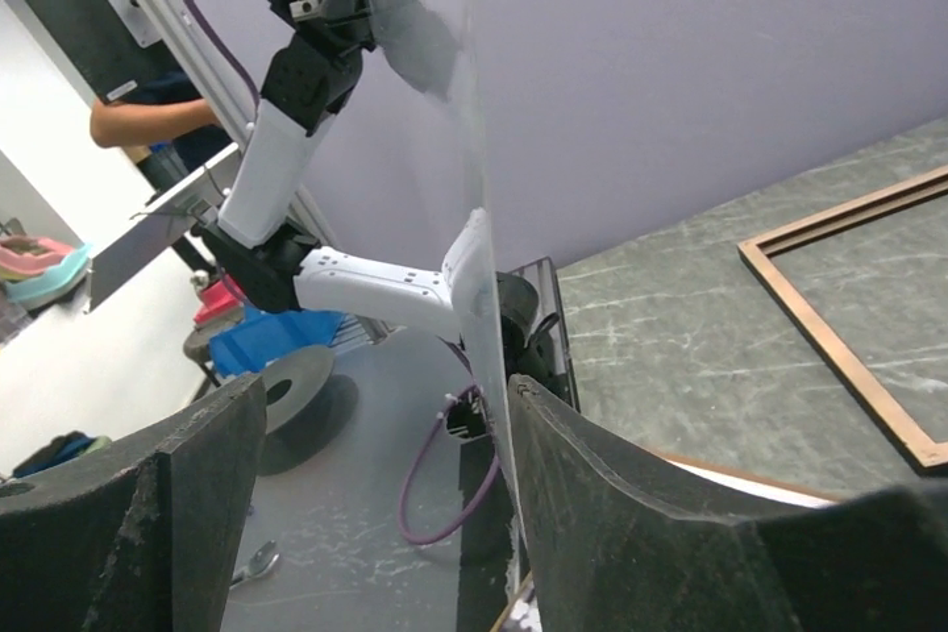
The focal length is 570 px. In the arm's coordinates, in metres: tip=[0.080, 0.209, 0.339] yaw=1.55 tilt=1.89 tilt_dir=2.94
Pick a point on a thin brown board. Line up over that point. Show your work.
Thin brown board: pixel (928, 454)
Where the gripper would land: below the image
Gap right in the image ≈ 0.221 m
Gap up in the image ≈ 0.162 m
Image right, in the arm's axes = (cos(yaw), sin(yaw)) = (cos(1.55), sin(1.55)) = (0.021, 1.000)
Image up, in the arm's axes = (-sin(yaw), cos(yaw)) = (-1.000, 0.021)
Move = gap right * image right + gap up * image up = 0.221 * (0.021, 1.000) + 0.162 * (-1.000, 0.021) = (-0.157, 0.224) m
New position = tip + move = (0.080, 0.209) + (-0.157, 0.224) = (-0.077, 0.433) m
Length of the move = sqrt((-0.157)^2 + 0.224^2) = 0.274 m
Lined up before moving (within 0.02 m)? 0.274 >= 0.02, so no
